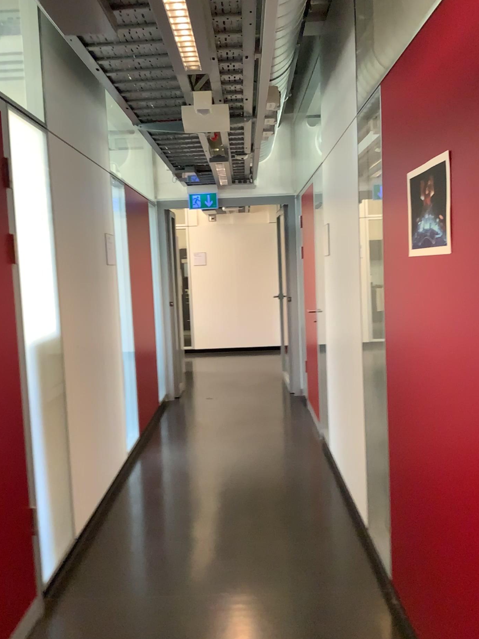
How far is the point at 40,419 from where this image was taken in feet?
8.06

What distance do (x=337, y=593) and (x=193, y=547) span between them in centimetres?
80

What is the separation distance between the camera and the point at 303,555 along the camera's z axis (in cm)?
278

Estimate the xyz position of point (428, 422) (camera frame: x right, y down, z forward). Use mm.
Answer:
(598, 324, 1770)

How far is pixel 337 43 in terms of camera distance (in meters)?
3.16

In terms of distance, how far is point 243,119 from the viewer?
3352mm

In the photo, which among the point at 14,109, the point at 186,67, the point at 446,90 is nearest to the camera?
the point at 446,90

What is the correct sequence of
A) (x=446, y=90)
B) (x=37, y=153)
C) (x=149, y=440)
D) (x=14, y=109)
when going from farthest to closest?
(x=149, y=440) > (x=37, y=153) > (x=14, y=109) > (x=446, y=90)

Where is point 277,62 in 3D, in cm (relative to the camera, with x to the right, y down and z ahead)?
(19, -128, 276)

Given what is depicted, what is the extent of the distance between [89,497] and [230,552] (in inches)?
35.2

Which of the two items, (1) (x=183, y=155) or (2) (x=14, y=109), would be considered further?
(1) (x=183, y=155)

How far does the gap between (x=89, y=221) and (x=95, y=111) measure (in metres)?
0.73

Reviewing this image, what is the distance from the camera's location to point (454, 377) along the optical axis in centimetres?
152

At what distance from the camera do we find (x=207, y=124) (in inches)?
114

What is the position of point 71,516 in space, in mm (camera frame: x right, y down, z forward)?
(-866, 1012, 2882)

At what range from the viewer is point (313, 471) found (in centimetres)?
387

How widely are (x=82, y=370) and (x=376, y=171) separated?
187 cm

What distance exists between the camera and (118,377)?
4.02 m

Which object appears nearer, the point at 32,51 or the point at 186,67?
the point at 186,67

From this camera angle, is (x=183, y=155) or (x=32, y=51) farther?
(x=183, y=155)

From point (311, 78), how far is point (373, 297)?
5.21ft

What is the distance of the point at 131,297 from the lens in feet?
14.9

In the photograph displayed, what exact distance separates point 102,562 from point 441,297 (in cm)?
214
